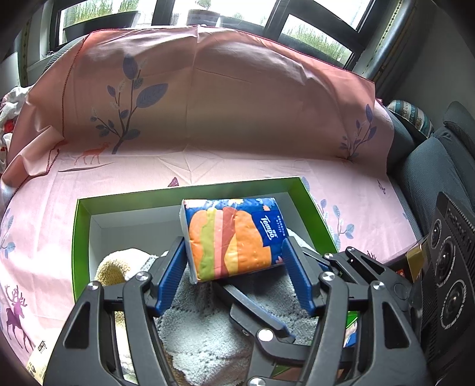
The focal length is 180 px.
A string stretched from the tissue pack located at [236, 236] to the green box located at [127, 220] would measure 152 millimetres.
The tissue pack is roughly 48 millimetres across.
